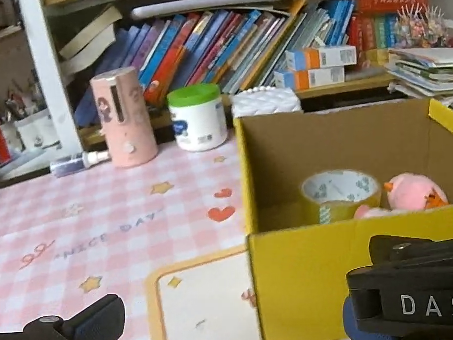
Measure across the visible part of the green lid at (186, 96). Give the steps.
Real span ≈ 8.8 cm
Endpoints: (167, 100), (219, 90)
Apparent span = √((219 − 167)² + (100 − 90)²) = 53 px
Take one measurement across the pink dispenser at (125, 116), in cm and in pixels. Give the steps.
Real span ≈ 8.0 cm
Endpoints: (101, 124), (147, 111)
Apparent span = √((147 − 101)² + (124 − 111)²) = 48 px
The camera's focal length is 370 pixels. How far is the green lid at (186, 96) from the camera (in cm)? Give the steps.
Depth = focal length × real span / apparent span = 370 × 8.8 / 53 = 61.4 cm
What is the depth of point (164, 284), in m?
0.359
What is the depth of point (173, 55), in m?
0.691
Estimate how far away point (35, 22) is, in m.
0.519
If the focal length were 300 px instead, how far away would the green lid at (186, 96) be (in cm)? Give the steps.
Depth = focal length × real span / apparent span = 300 × 8.8 / 53 = 49.8 cm
